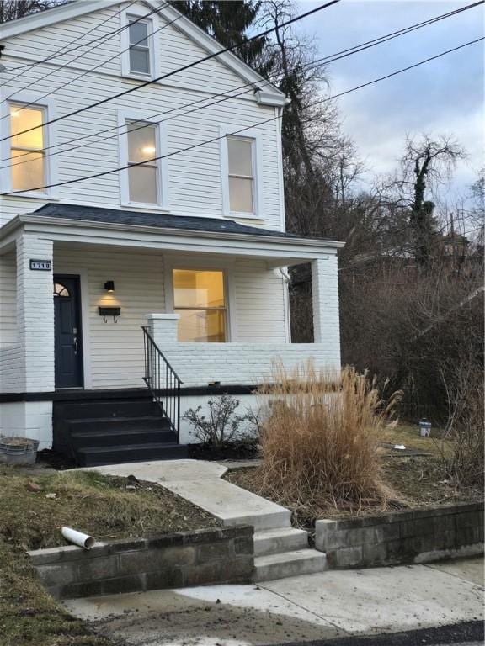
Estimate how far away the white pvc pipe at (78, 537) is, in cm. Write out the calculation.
Endpoints: (60, 529), (95, 543)
Physical span ≈ 26.6 cm
Apparent span = √((95 - 60)² + (543 - 529)²) = 38 px
Focal length ≈ 660 px
Distance from the camera = focal length × physical span / apparent span = 660 × 26.6 / 38 = 462.0 cm
